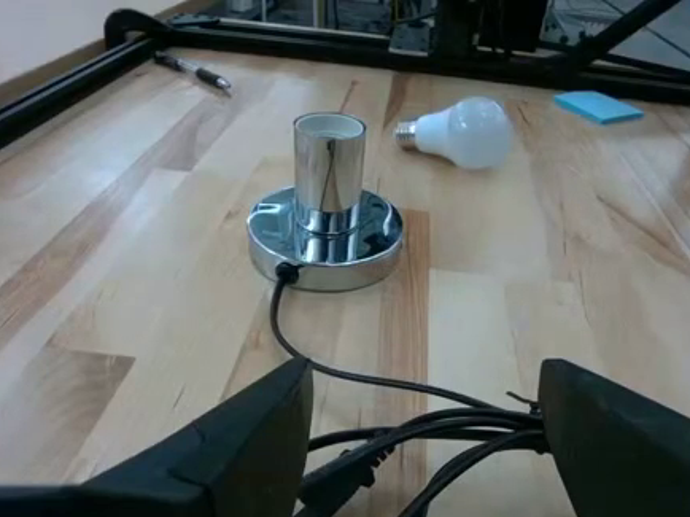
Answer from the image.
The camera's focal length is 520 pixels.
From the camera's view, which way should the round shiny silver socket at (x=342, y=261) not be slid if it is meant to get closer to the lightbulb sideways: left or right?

Left.

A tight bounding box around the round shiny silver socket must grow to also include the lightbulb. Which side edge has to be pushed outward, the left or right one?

Right.

